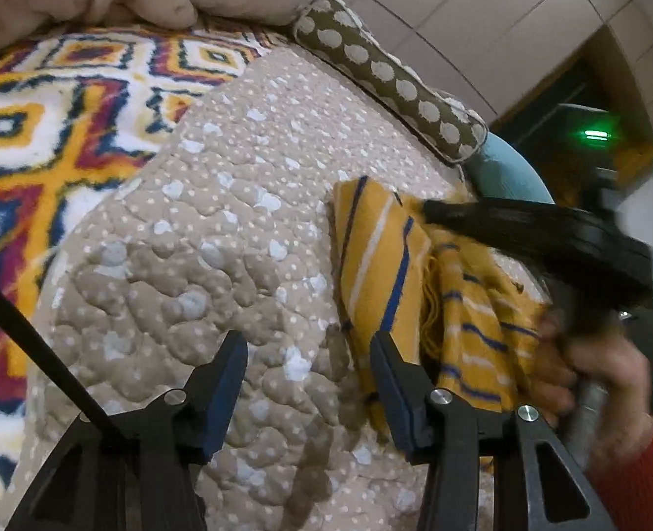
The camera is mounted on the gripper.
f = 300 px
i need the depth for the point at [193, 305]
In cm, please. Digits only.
11.7
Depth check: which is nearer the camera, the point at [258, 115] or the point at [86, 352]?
point at [86, 352]
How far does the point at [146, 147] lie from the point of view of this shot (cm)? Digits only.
14.1
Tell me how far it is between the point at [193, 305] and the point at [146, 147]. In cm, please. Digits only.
9.9
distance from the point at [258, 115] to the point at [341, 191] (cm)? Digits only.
10.2
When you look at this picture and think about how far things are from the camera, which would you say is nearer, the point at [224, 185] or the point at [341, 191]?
point at [224, 185]
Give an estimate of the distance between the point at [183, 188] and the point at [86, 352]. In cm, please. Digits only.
9.6
